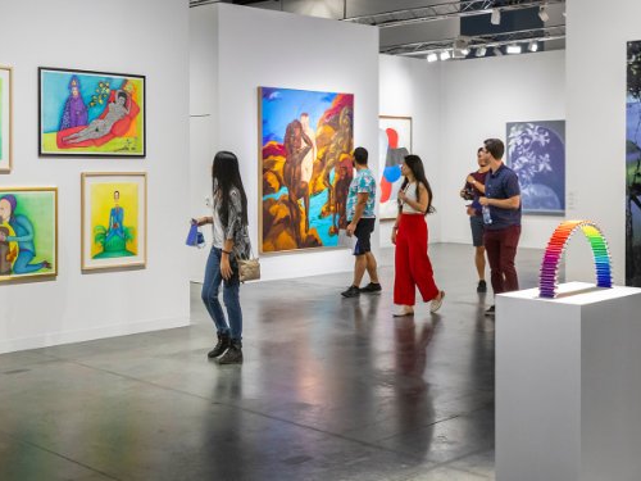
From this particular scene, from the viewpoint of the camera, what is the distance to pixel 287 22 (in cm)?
1438

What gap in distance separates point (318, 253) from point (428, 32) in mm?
8812

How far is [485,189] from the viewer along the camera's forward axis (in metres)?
10.5

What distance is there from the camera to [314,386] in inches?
285

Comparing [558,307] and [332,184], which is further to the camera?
[332,184]

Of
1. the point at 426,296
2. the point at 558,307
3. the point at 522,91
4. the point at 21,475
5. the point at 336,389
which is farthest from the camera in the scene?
the point at 522,91

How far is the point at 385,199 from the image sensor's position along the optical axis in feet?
62.3

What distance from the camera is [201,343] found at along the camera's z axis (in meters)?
9.03

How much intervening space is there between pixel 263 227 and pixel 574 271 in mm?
6078

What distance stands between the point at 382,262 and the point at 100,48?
846 cm

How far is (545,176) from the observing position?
19140mm

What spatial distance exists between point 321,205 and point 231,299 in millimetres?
6890

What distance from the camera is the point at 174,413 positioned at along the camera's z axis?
21.1ft

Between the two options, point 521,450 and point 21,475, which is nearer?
point 521,450

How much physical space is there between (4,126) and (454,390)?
4548 millimetres

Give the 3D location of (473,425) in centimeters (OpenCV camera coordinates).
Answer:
(99, 119, 616)

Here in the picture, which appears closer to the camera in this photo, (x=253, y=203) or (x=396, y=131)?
(x=253, y=203)

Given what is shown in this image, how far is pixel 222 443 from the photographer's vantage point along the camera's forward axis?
225 inches

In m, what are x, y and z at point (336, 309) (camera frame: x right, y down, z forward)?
(0.19, 0.81, 11.16)

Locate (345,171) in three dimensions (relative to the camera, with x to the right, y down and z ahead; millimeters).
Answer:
(400, -1109, 15240)

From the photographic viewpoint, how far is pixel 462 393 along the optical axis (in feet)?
23.2

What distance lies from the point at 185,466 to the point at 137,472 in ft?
0.88

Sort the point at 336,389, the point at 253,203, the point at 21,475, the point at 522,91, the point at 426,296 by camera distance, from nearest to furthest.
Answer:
1. the point at 21,475
2. the point at 336,389
3. the point at 426,296
4. the point at 253,203
5. the point at 522,91
